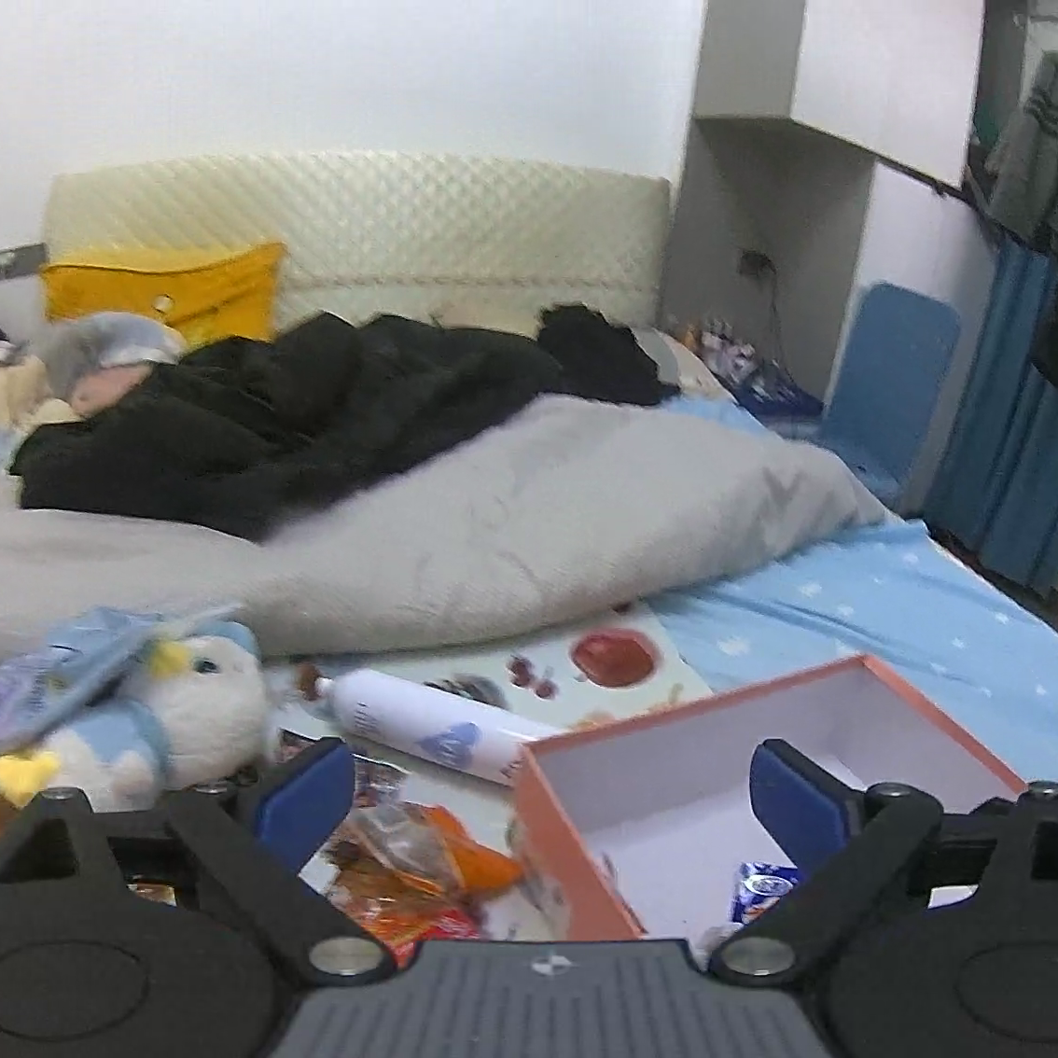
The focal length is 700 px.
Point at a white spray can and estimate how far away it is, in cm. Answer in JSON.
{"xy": [464, 734], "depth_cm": 53.6}
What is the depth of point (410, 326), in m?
1.095
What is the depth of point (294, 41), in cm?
134.3
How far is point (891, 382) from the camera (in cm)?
173.7
